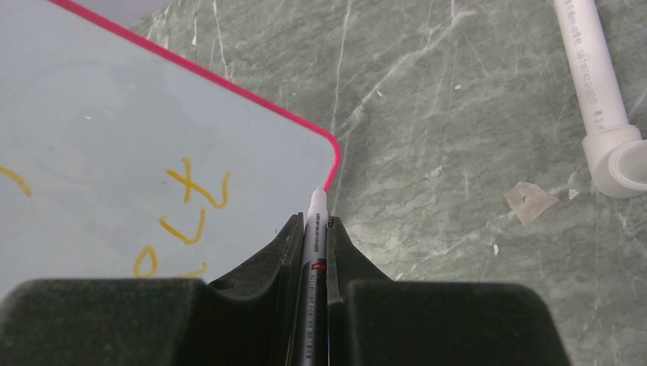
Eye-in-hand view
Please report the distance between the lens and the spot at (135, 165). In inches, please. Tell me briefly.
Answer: About 9 inches from the camera.
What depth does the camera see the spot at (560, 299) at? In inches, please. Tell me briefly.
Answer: Maybe 10 inches.
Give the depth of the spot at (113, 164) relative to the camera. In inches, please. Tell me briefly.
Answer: 9 inches.
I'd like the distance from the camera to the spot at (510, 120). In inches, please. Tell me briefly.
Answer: Its depth is about 12 inches.
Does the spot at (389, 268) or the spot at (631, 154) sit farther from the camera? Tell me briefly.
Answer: The more distant is the spot at (389, 268).
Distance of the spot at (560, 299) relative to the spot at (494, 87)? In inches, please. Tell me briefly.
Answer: Estimated: 7 inches.
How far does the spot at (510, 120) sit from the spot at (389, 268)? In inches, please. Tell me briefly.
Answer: About 7 inches.
